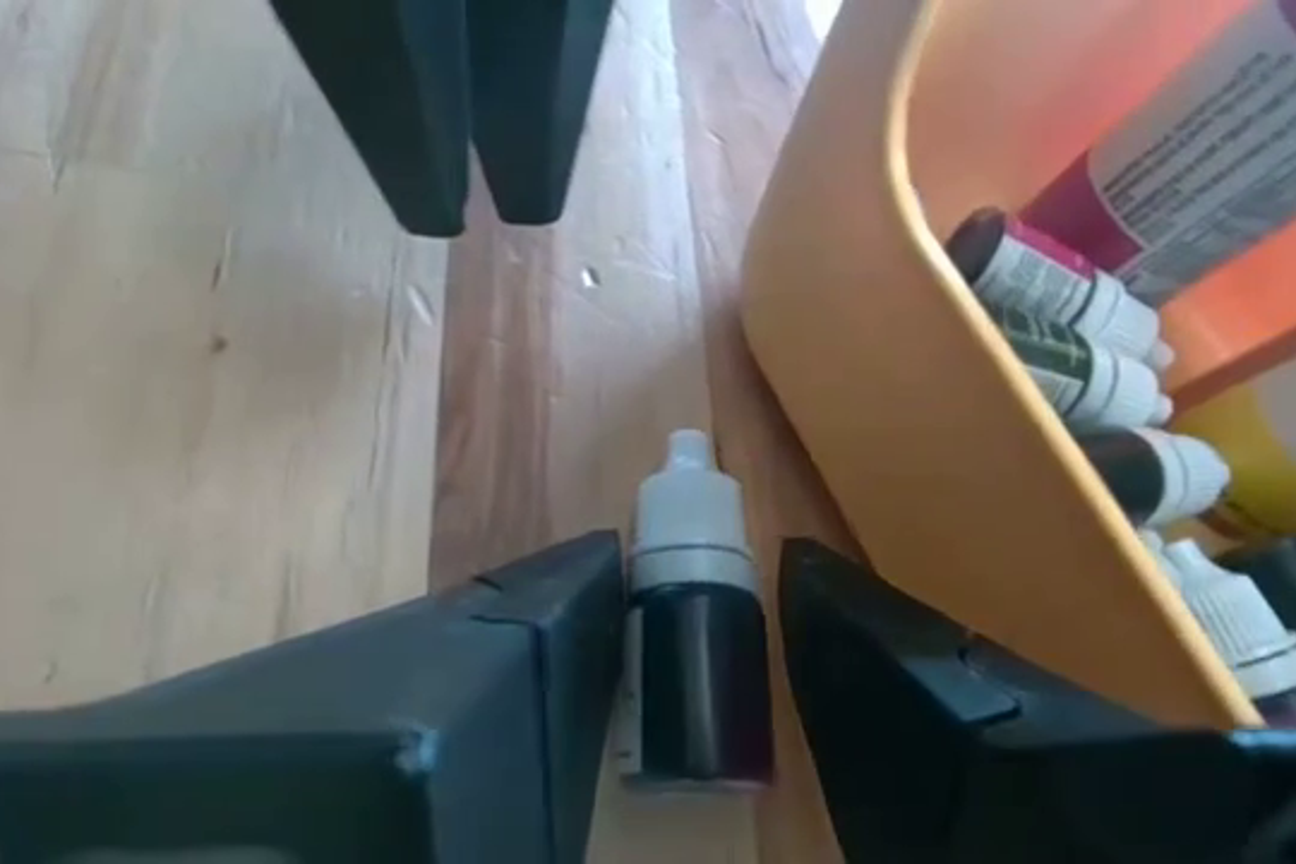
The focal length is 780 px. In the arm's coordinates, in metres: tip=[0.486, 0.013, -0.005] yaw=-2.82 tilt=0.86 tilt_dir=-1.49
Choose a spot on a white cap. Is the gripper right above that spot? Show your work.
White cap: pixel (1268, 658)
Where the gripper would land: (707, 564)
Gap right in the image ≈ 0.076 m
Gap up in the image ≈ -0.013 m
Image right, in the arm's axes = (cos(yaw), sin(yaw)) = (cos(-2.82), sin(-2.82)) = (-0.949, -0.316)
Image up, in the arm's axes = (-sin(yaw), cos(yaw)) = (0.316, -0.949)
Move = gap right * image right + gap up * image up = 0.076 * (-0.949, -0.316) + (-0.013) * (0.316, -0.949) = (-0.076, -0.012) m
Target = tip + move = (0.486, 0.013) + (-0.076, -0.012) = (0.410, 0.001) m
Length of the move = sqrt((-0.076)^2 + (-0.012)^2) = 0.077 m
Lined up (within 0.02 m)? 0.077 >= 0.02, so no
